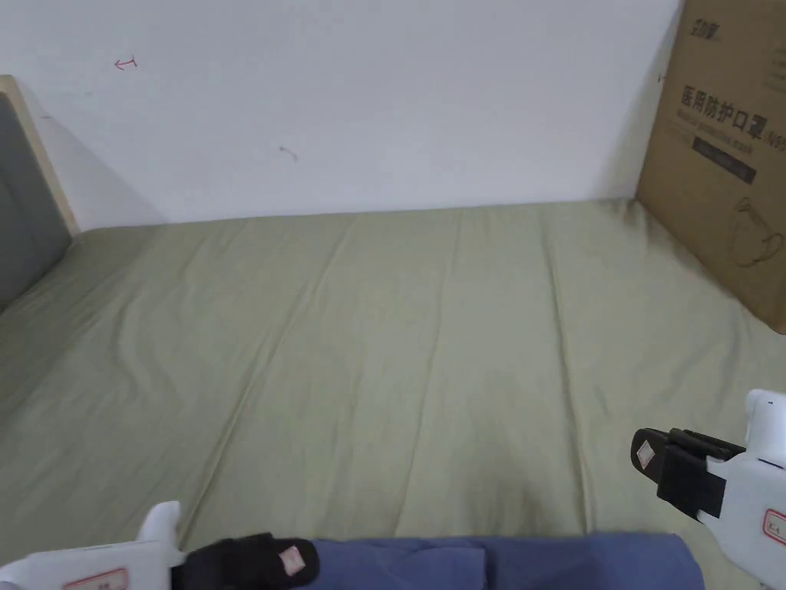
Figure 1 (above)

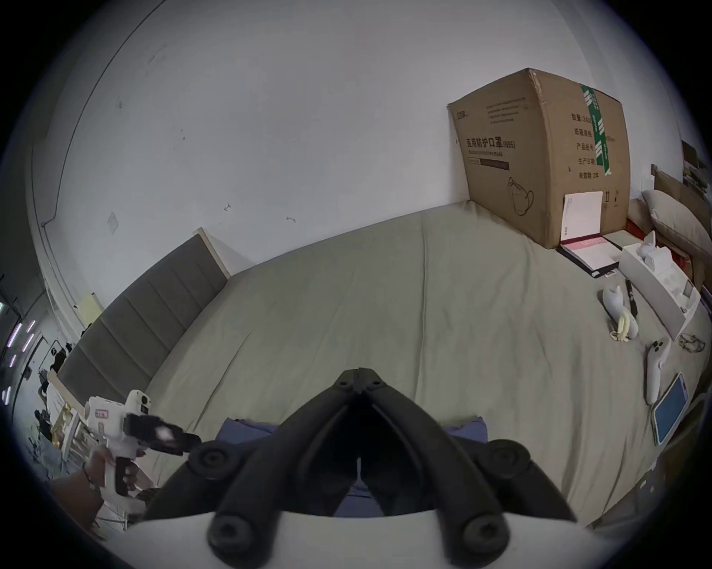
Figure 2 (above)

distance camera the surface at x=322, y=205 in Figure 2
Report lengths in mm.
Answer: 1012
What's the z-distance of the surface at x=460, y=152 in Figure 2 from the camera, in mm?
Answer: 815
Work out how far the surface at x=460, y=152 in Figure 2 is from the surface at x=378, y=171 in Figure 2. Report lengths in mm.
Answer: 429
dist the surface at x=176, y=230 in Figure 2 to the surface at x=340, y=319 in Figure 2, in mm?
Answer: 1420
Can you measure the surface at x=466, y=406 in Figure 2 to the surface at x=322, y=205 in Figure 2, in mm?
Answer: 1016
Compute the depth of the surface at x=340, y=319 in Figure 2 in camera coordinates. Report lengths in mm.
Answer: 500
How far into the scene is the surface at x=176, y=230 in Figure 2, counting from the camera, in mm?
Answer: 1082
